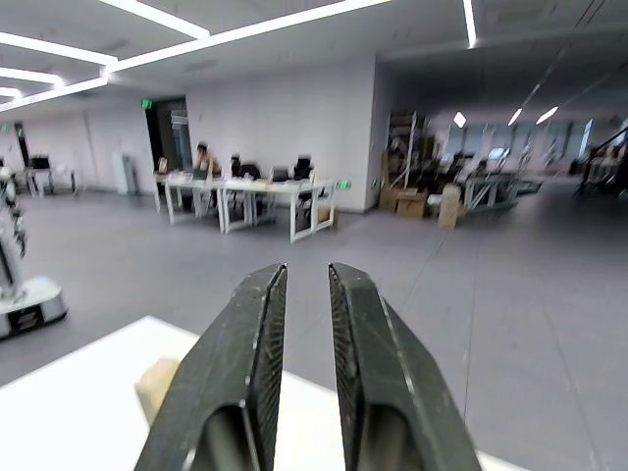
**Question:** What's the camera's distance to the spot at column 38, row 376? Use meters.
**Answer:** 0.519 meters

